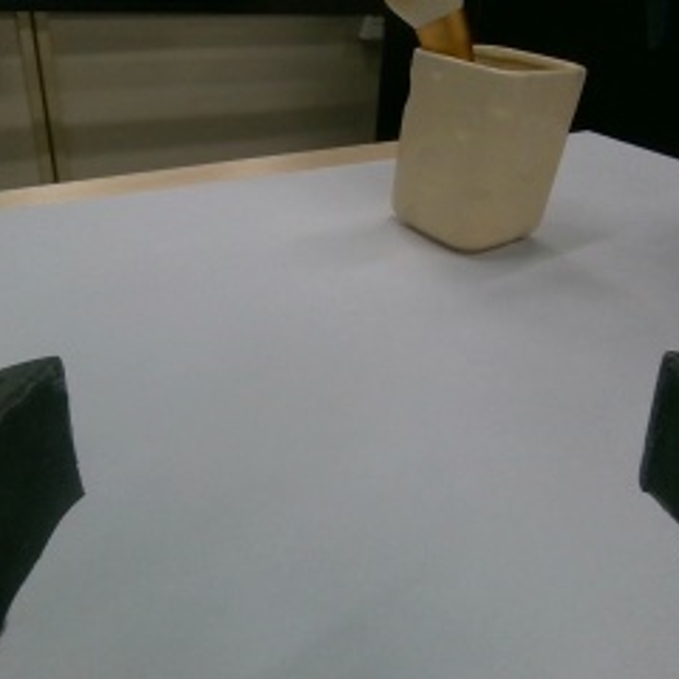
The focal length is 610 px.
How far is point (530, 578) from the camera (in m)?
0.191
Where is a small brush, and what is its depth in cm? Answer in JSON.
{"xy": [448, 35], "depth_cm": 34.9}
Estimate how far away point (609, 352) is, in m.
0.304
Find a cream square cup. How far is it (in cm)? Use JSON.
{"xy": [490, 106], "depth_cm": 33.2}
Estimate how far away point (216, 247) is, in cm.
37.0
